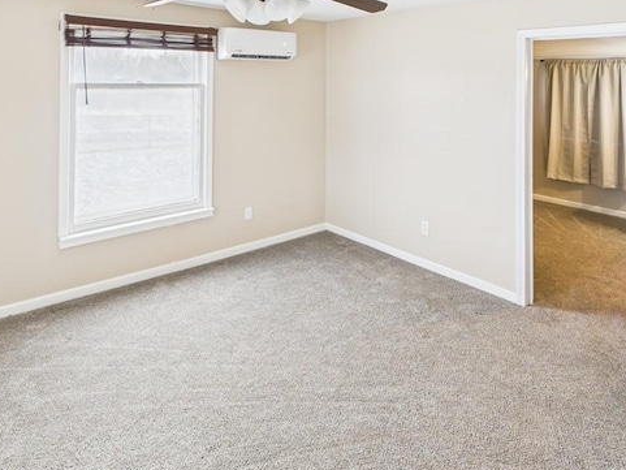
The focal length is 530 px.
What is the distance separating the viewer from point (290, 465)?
2180mm

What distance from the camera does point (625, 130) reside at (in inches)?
261

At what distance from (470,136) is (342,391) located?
2.43 metres

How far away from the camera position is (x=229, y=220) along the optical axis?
195 inches

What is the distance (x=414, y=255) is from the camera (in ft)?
16.1

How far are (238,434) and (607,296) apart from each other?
3.18 meters

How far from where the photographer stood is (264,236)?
17.4 ft

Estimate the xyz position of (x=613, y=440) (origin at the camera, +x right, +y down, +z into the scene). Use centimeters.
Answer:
(134, 92, 237)

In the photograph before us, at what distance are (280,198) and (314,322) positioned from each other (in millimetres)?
2020

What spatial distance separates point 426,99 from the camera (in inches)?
181

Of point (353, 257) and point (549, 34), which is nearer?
point (549, 34)

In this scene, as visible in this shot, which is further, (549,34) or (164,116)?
(164,116)

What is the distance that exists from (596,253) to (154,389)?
442cm

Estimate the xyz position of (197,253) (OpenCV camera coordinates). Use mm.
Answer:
(-1057, 168, 4759)

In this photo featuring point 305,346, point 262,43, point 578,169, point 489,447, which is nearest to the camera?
point 489,447

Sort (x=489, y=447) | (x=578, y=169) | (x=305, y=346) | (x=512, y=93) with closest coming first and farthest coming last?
(x=489, y=447) < (x=305, y=346) < (x=512, y=93) < (x=578, y=169)

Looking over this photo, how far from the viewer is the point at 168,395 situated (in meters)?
2.70

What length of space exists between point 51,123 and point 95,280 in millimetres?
1221

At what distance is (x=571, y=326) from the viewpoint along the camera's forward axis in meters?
3.62

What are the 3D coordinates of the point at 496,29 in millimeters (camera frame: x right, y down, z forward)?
(1333, -1494, 3966)

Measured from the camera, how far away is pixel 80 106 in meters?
3.83

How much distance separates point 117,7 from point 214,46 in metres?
0.85

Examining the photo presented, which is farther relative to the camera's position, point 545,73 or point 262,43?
point 545,73
